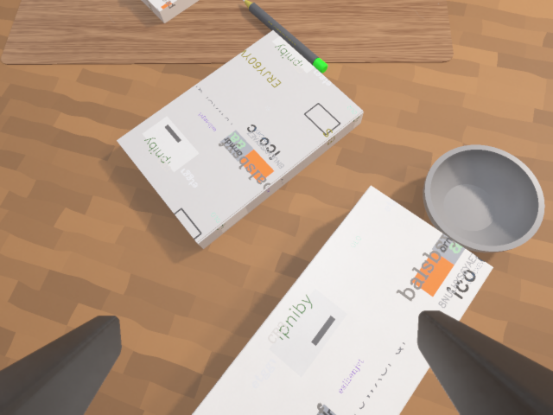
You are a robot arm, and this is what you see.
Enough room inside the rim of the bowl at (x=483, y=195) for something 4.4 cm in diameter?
yes
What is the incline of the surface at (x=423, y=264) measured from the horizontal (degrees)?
0°
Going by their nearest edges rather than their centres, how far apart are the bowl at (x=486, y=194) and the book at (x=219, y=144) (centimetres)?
7.2 cm
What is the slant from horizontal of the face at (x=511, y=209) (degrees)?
39°
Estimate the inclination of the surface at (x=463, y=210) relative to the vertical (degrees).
90°
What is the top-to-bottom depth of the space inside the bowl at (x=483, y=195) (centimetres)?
2.5 cm
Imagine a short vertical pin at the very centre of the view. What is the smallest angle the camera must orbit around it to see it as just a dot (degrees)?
20°
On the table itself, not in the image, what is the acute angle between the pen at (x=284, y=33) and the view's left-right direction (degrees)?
49°
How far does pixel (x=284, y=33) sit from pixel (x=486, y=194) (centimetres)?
22.9 cm
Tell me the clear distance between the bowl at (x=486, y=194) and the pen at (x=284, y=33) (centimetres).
13.3 cm
